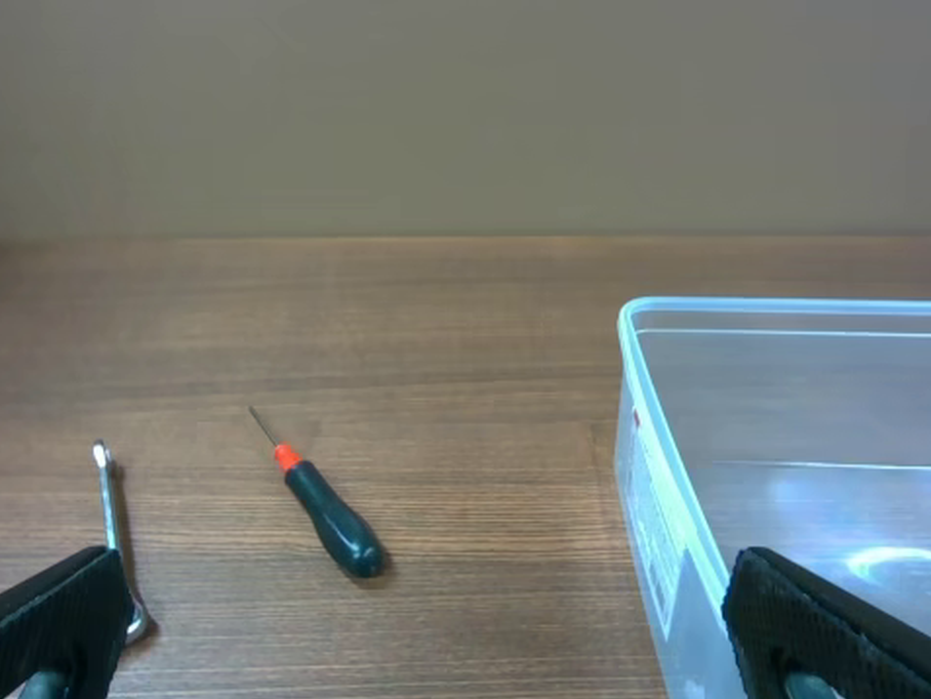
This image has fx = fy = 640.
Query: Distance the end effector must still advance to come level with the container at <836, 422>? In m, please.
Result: About 0.210 m.
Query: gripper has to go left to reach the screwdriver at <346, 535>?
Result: Yes.
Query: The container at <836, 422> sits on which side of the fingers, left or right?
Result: Right.
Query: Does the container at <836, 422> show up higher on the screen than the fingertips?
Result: Yes.
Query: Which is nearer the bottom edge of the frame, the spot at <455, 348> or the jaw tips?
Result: The jaw tips.
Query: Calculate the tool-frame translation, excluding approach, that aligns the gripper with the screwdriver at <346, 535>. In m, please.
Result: 0.040 m to the left, 0.135 m down.
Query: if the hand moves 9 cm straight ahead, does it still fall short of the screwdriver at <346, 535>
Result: Yes.
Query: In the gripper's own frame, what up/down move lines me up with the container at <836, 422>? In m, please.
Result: 0.106 m down.
